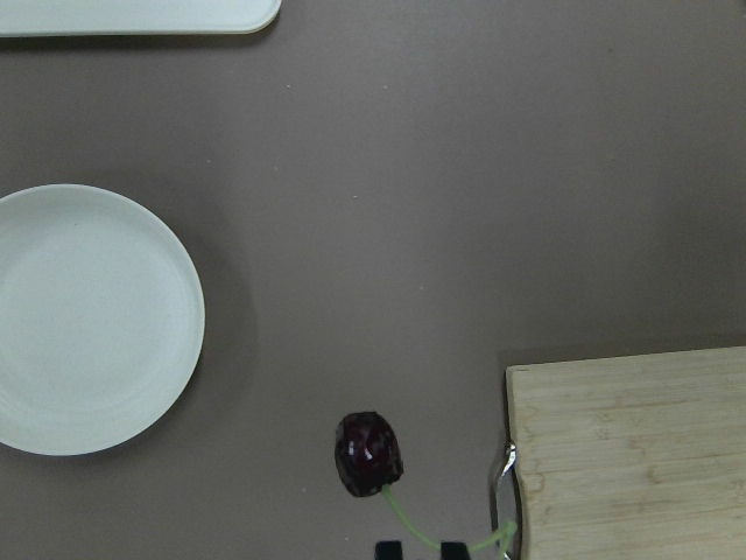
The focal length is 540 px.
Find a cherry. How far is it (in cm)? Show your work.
Location: (366, 449)
Edge pixels: (356, 413), (376, 492)
Apparent size = √((376 − 356)² + (492 − 413)²) = 81 px
Physical size ≈ 3.0 cm
Distance = focal length × physical size ÷ apparent size = 540 × 3.0 ÷ 81 = 20.0 cm
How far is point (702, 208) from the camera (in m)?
0.47
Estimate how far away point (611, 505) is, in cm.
43.5
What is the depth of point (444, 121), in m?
0.45
